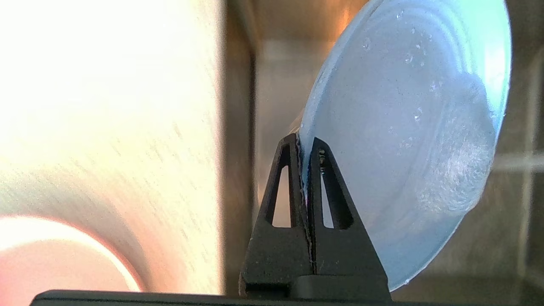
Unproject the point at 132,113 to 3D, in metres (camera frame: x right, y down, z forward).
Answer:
(-0.125, -0.037, 0.247)

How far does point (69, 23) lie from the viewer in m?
0.241

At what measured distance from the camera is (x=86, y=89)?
244 mm

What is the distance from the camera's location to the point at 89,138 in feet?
0.810

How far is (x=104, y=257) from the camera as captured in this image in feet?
0.813

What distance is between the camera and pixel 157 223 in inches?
9.99

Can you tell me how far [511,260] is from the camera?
477 millimetres

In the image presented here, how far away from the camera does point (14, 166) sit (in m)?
0.246

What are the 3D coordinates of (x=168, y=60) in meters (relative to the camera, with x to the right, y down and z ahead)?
(-0.092, -0.085, 0.246)

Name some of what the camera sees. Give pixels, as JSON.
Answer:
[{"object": "plate", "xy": [403, 128]}]

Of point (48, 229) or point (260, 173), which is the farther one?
point (260, 173)

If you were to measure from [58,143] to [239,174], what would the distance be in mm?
191

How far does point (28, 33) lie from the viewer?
24.0 centimetres

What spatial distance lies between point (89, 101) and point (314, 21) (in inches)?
11.39

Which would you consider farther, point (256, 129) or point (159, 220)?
point (256, 129)

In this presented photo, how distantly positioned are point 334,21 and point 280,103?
5.88 inches

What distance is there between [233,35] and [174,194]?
175 millimetres
